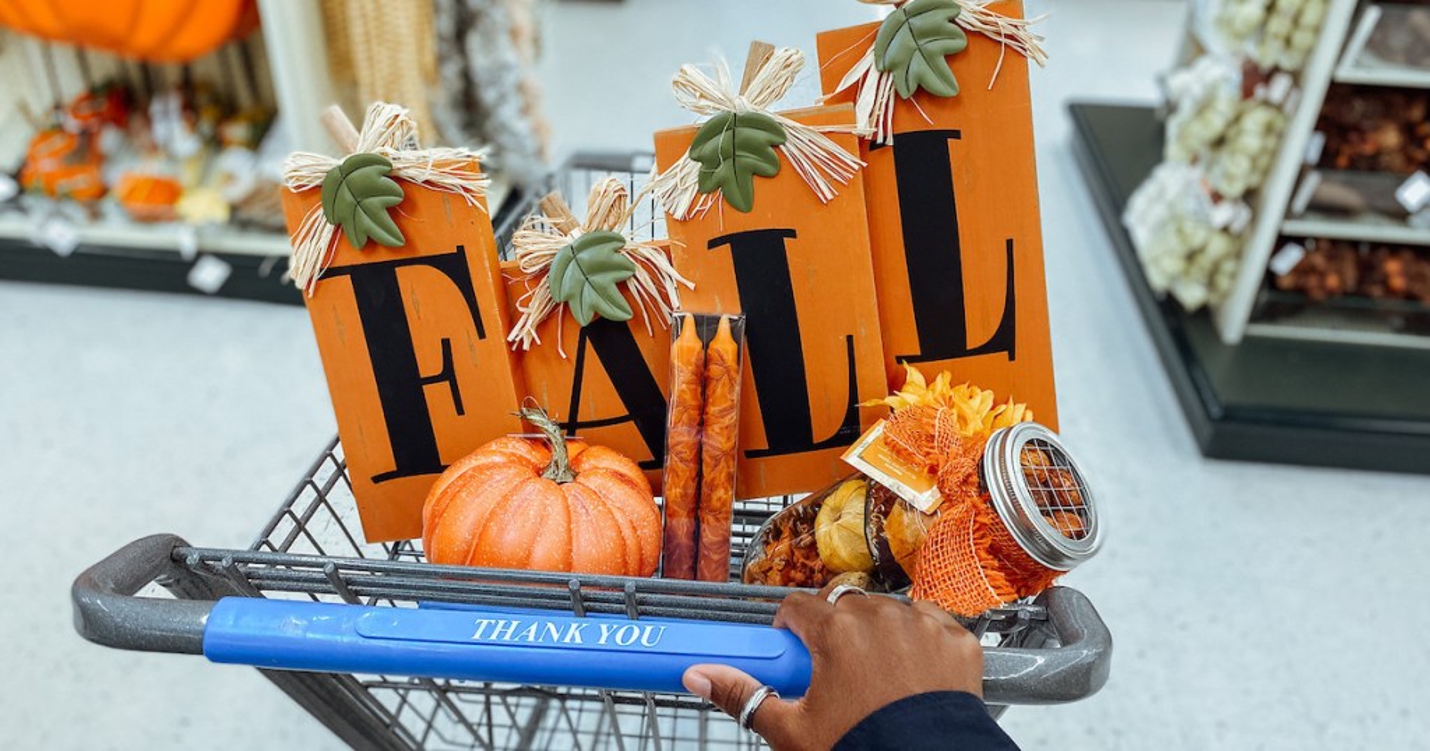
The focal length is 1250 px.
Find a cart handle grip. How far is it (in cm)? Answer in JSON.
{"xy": [516, 665], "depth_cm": 66.1}
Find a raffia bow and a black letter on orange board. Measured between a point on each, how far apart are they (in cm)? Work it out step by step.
Raffia bow: pixel (405, 166), depth ≈ 77.4 cm
Black letter on orange board: pixel (404, 356), depth ≈ 82.6 cm
Difference across the image ≈ 11.8 cm
Depth difference = 82.6 − 77.4 = 5.2 cm
Total distance = √(difference across the image² + depth difference²) = √(11.8² + 5.2²) = 12.9 cm
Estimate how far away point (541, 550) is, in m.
0.765
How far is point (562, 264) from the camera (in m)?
0.792
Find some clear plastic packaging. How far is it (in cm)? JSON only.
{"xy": [703, 444], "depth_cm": 80.9}
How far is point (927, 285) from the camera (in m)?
0.824
